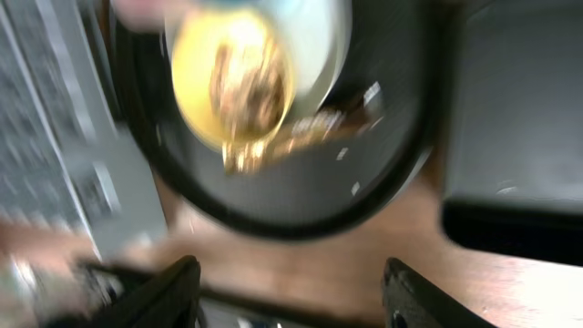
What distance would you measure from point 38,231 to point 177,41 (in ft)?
2.145

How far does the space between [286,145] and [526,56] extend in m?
0.196

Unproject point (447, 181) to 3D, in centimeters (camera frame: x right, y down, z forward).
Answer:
(14.1, 1.6, 26.1)

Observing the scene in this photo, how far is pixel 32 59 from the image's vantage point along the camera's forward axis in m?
0.299

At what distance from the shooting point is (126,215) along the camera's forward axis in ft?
1.271

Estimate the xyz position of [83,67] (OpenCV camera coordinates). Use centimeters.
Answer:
(-23.5, -10.9, 33.5)

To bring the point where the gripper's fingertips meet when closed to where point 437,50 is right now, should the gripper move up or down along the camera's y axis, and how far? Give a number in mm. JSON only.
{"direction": "up", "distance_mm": 121}

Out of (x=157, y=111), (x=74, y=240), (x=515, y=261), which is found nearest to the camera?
(x=515, y=261)

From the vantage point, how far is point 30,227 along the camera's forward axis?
657 millimetres

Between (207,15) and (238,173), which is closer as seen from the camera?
(207,15)

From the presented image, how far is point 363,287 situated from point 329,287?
4.2 centimetres

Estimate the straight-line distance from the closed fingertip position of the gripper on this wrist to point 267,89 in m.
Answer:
0.203

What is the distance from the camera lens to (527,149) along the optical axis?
229 mm

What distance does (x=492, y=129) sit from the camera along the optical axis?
0.767 ft

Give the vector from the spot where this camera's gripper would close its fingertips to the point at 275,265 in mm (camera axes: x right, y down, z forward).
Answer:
(-17, 98, 289)

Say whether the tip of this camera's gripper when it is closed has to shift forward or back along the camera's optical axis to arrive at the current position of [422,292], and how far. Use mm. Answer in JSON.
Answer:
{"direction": "back", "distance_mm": 26}

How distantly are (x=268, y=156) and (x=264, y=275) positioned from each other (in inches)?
7.57

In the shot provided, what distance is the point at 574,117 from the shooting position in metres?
0.211

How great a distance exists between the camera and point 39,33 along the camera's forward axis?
30.6 cm

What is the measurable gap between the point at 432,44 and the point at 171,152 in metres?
0.321

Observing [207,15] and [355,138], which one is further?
[355,138]

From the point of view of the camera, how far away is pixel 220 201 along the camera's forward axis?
1.259 ft

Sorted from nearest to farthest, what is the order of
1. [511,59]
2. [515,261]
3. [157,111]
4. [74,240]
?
[511,59], [515,261], [157,111], [74,240]

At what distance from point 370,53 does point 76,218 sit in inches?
15.24

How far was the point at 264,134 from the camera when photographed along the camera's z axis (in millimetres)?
274

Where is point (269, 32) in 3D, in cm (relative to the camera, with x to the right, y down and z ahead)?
(-1.7, -11.1, 24.9)
